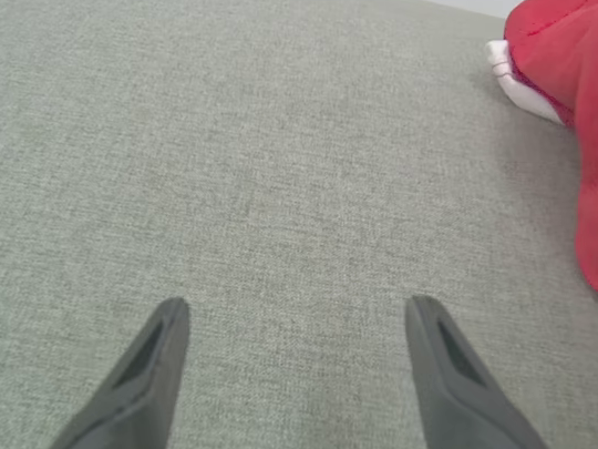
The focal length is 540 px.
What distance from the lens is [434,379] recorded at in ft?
0.26

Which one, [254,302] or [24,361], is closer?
[24,361]

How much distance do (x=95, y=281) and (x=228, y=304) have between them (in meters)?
0.04

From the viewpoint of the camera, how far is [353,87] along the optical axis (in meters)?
0.27

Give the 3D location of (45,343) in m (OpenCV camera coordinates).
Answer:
(-0.074, 0.034, 0.152)

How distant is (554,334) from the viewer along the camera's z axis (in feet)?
0.60

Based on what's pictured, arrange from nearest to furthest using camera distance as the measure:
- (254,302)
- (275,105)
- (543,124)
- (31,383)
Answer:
(31,383) → (254,302) → (275,105) → (543,124)

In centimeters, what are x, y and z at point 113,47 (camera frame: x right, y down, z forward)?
(-8.8, -8.3, 26.6)

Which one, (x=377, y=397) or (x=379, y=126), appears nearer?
(x=377, y=397)

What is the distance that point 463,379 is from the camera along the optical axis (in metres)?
0.08

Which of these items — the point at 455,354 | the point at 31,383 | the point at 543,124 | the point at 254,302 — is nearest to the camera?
the point at 455,354

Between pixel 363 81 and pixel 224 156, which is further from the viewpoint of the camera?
pixel 363 81

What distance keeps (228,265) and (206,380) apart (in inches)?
1.68

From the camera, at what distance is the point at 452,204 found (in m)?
0.22

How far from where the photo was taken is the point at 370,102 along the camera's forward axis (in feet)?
0.87

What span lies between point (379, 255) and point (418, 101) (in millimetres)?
111

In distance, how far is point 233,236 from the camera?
190mm

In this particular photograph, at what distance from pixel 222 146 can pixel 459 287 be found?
0.11 m

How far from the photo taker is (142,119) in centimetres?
22.6

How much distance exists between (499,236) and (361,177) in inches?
2.32

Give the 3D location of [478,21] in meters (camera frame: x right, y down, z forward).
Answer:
(0.126, -0.140, 0.395)

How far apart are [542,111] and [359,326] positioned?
171 mm

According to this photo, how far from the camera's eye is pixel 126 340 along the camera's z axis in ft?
0.51
